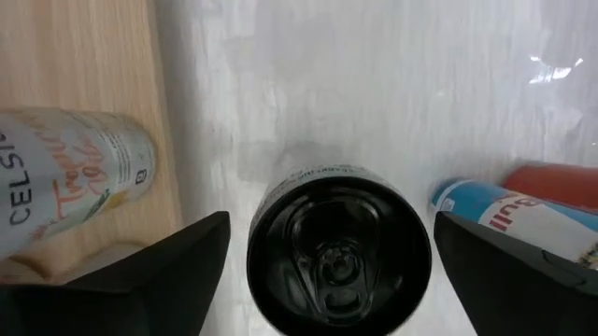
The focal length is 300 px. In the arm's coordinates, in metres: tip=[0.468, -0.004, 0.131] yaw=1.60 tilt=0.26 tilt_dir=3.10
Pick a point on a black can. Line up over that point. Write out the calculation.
Black can: pixel (338, 251)
Spot straight below the gripper: (329, 223)
Gap right in the picture ≈ 0.000 m
Gap up in the picture ≈ -0.001 m
Picture right, in the arm's axes = (cos(yaw), sin(yaw)) = (cos(1.60), sin(1.60)) = (-0.029, 1.000)
Picture up, in the arm's axes = (-sin(yaw), cos(yaw)) = (-1.000, -0.029)
Move = gap right × picture right + gap up × picture up = 0.000 × (-0.029, 1.000) + (-0.001) × (-1.000, -0.029) = (0.001, 0.000) m
Target = tip + move = (0.468, -0.004) + (0.001, 0.000) = (0.469, -0.004) m
Length of the move = √(0.001² + 0.000²) = 0.001 m
Lined up before the move (within 0.02 m)? 0.001 < 0.02, so yes
